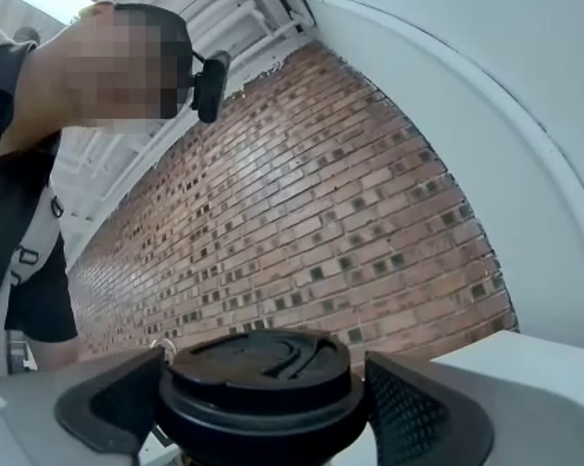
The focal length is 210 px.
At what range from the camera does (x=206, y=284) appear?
3.040 feet

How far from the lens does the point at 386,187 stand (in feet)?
2.345

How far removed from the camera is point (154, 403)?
0.069m

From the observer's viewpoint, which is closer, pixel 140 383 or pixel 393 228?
pixel 140 383

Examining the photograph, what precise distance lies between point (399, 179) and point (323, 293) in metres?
0.481

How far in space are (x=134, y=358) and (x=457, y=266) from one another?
0.761 meters

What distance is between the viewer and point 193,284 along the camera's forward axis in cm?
96.7

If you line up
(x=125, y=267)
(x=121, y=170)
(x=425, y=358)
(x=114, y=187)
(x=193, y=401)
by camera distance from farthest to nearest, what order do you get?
(x=121, y=170) → (x=114, y=187) → (x=125, y=267) → (x=425, y=358) → (x=193, y=401)

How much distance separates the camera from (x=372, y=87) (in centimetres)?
84.1

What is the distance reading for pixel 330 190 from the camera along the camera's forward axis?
0.799m

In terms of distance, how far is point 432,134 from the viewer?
0.628 m

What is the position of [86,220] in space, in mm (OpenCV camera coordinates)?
(-2885, -243, 2157)

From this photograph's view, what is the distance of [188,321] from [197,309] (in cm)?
9.2

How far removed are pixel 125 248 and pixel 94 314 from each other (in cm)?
92.3

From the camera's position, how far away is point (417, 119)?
67.4cm

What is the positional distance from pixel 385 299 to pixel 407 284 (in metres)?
0.083

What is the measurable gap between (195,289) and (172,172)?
2.967ft

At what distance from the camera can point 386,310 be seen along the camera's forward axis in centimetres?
61.2

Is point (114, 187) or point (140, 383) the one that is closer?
point (140, 383)

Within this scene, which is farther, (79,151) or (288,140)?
(79,151)

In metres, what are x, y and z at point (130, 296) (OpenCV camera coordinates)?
(-1.165, 0.451, 1.210)

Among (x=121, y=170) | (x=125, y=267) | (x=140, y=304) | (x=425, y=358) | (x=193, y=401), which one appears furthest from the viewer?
(x=121, y=170)

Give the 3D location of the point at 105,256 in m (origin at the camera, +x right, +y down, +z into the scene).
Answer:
(-1.815, 0.201, 1.576)
